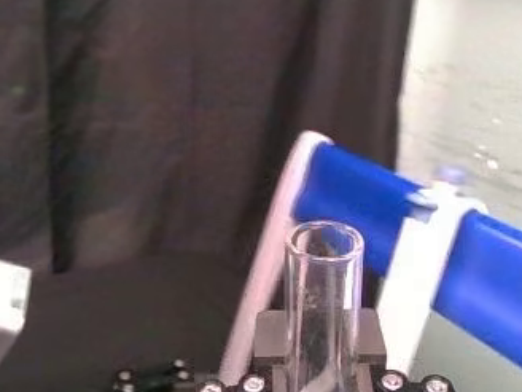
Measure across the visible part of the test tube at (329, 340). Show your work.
Physical span ≈ 1.5 cm
Endpoints: (288, 339), (355, 341)
Span in the image = √((355 - 288)² + (341 - 339)²) = 67 px
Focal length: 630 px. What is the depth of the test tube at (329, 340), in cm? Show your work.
Distance from the camera = focal length · physical span / span in the image = 630 · 1.5 / 67 = 14.1 cm
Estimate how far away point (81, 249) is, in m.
0.828
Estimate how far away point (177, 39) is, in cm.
79.8
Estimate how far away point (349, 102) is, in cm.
89.4
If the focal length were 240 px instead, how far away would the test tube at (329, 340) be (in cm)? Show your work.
Distance from the camera = focal length · physical span / span in the image = 240 · 1.5 / 67 = 5.4 cm
